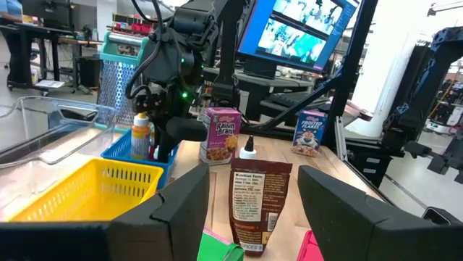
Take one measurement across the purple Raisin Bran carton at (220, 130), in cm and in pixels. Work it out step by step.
Physical size ~ 13.7 cm
Edge pixels: (217, 164), (222, 108)
Size in pixels = sqrt((222 - 217)**2 + (164 - 108)**2) = 56 px
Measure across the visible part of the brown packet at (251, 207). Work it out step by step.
Physical size ~ 6.8 cm
Edge pixels: (228, 204), (281, 211)
Size in pixels = sqrt((281 - 228)**2 + (211 - 204)**2) = 53 px
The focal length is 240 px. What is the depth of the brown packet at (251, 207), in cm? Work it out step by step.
Depth = focal length * physical size / size in pixels = 240 * 6.8 / 53 = 30.8 cm
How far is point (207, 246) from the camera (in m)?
0.169
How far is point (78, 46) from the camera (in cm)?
339.2
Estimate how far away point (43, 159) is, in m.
0.347
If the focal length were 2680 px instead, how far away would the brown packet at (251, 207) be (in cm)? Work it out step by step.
Depth = focal length * physical size / size in pixels = 2680 * 6.8 / 53 = 343.8 cm
